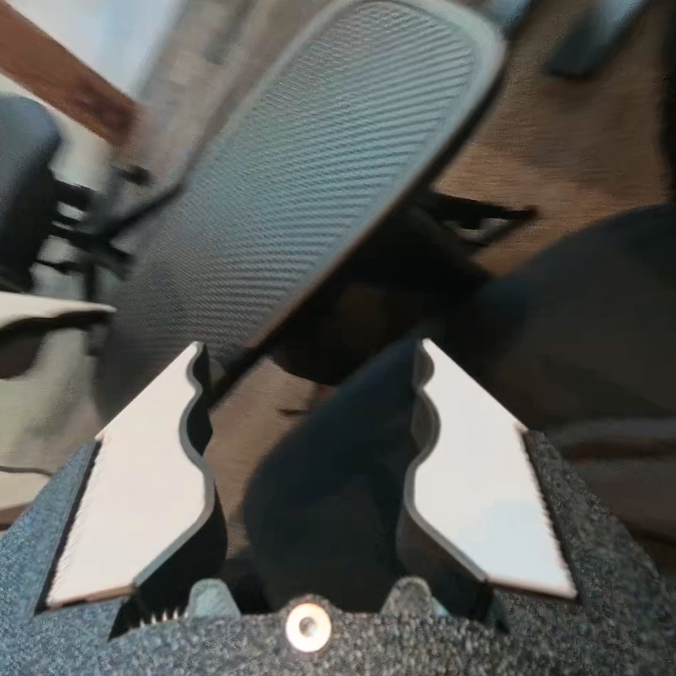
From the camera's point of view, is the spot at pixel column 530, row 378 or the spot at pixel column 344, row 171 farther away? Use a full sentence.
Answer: Depth comparison of the spot at pixel column 344, row 171 and the spot at pixel column 530, row 378: the farther is the spot at pixel column 530, row 378.
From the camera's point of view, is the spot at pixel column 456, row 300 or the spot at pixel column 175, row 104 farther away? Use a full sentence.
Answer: Depth comparison of the spot at pixel column 175, row 104 and the spot at pixel column 456, row 300: the farther is the spot at pixel column 175, row 104.
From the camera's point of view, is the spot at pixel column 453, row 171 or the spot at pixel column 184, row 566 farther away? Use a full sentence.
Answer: Depth comparison of the spot at pixel column 184, row 566 and the spot at pixel column 453, row 171: the farther is the spot at pixel column 453, row 171.
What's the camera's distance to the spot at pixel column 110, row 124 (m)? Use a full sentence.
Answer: The estimated depth of the spot at pixel column 110, row 124 from the camera is 1.483m.
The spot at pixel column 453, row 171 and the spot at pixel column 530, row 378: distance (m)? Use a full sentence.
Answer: In the real scene, the spot at pixel column 453, row 171 and the spot at pixel column 530, row 378 are separated by 0.692m, point to point.
